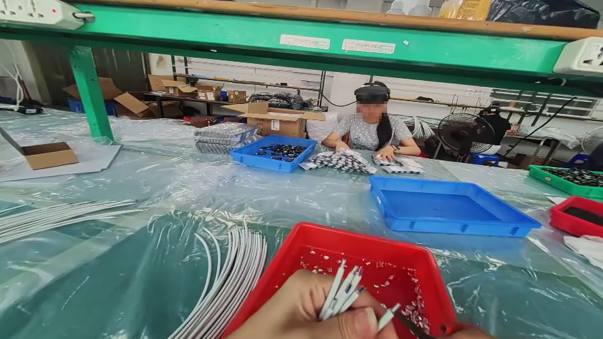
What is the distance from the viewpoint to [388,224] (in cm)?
52.4

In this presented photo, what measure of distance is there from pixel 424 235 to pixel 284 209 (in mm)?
340

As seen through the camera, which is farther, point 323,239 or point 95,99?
point 95,99

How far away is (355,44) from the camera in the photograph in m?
0.263

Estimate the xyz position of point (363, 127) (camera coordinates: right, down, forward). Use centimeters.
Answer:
(36.4, -32.6, 116.1)

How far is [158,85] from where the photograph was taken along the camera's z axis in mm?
3053

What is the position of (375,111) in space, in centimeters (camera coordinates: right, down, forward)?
(37.8, -38.9, 99.0)

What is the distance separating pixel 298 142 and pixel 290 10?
83.2 cm

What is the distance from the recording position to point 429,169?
0.875m

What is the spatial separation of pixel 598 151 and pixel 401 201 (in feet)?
5.769

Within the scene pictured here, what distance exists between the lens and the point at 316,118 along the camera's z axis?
1.311m

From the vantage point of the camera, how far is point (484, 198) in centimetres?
62.8

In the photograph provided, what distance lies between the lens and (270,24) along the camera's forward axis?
0.278 meters

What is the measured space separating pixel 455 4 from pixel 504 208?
66.7 centimetres

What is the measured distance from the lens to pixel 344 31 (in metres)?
0.258

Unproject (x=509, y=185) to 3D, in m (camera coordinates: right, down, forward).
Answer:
(0.850, 0.090, 0.779)

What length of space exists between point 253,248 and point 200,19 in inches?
20.28

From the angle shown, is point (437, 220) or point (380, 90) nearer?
point (437, 220)

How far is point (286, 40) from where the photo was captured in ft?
0.935

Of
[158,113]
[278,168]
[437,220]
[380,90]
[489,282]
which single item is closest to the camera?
[489,282]

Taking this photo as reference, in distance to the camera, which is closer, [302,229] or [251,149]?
[302,229]

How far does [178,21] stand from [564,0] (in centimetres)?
59.1

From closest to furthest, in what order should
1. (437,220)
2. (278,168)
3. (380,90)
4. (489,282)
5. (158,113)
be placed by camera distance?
1. (489,282)
2. (437,220)
3. (278,168)
4. (380,90)
5. (158,113)
